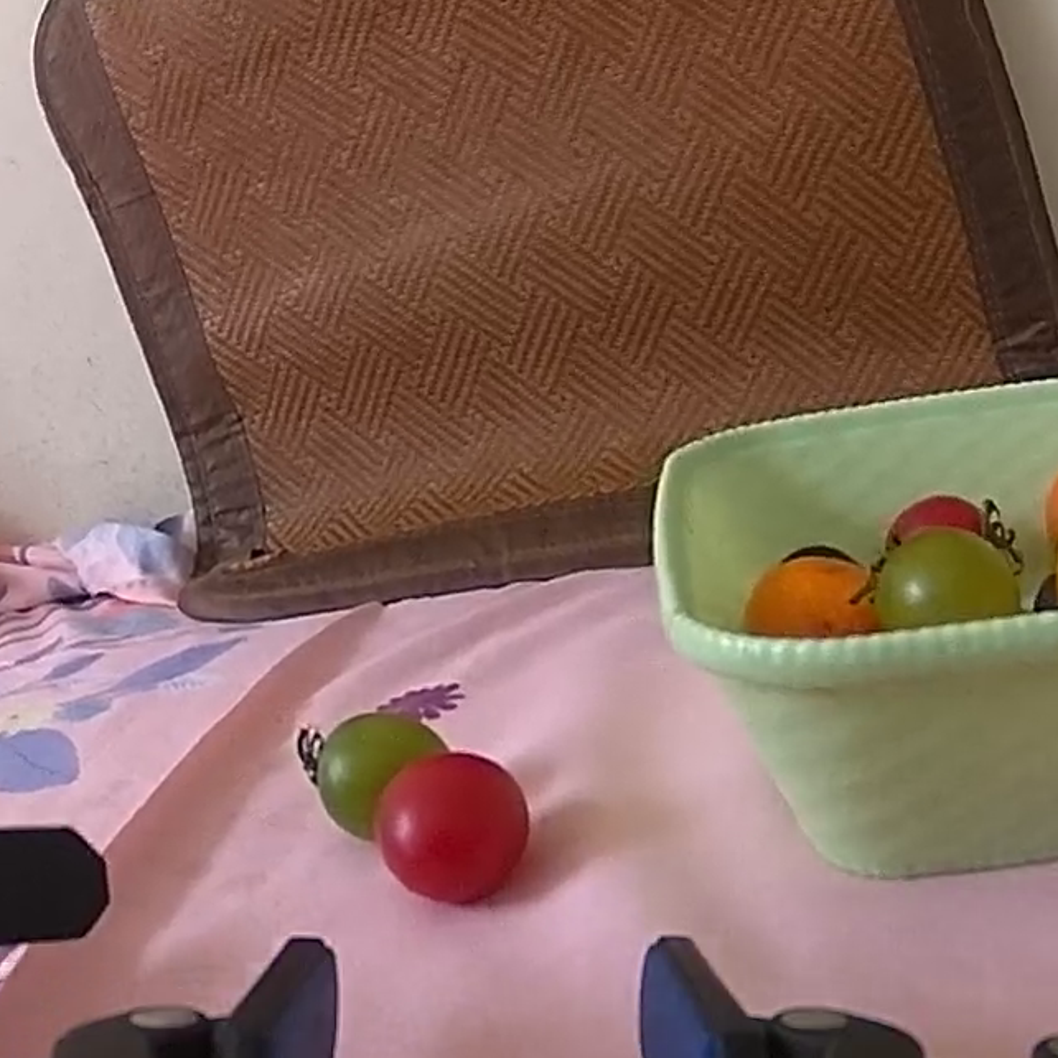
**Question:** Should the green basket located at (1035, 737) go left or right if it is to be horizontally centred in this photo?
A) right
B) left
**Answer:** B)

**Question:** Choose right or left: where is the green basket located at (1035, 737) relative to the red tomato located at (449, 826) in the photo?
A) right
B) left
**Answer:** A)

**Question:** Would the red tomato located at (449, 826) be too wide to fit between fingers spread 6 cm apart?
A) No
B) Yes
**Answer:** A)

